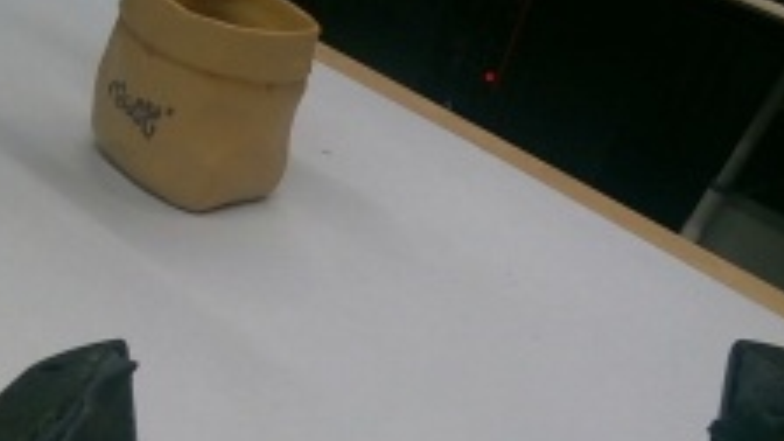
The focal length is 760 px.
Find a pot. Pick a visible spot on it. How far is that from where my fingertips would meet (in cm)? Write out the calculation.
Where the fingertips would meet: pixel (422, 376), depth: about 11.2 cm
Pot: pixel (201, 78), depth: about 27.7 cm
Forward = object depth - fingertip depth = 27.7 - 11.2 = 16.5 cm
Right of the fingertips: about -6.8 cm
Down from the fingertips: about -9.9 cm
Straight-line distance = sqrt(forward^2 + right^2 + down^2) = sqrt(16.5^2 + (-6.8)^2 + (-9.9)^2) = 20.4 cm
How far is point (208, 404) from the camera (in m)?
0.224
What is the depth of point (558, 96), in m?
1.788
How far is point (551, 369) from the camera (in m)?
0.295
